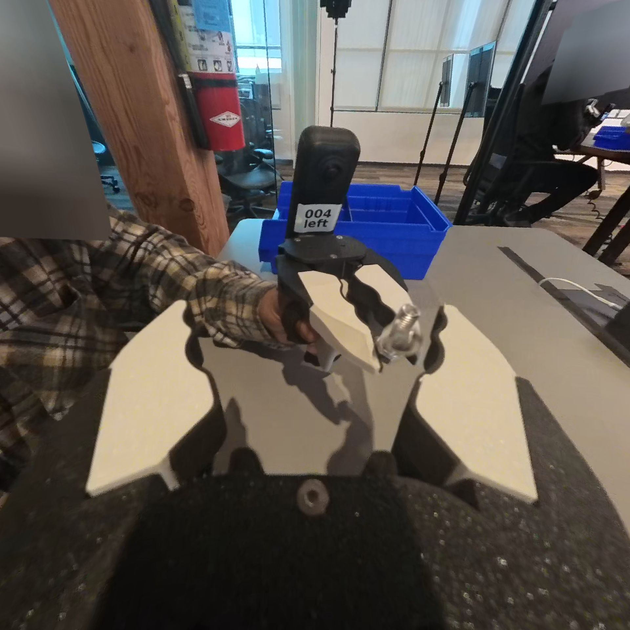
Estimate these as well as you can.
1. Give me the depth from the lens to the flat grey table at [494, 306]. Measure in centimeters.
41.1 centimeters
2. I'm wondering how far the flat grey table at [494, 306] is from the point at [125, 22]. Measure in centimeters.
78.8 centimeters
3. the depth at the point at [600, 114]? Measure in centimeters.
164.7 centimeters
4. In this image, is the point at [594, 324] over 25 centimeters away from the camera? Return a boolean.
True
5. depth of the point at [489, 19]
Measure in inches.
136.0 inches
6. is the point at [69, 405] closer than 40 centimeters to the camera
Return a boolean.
True
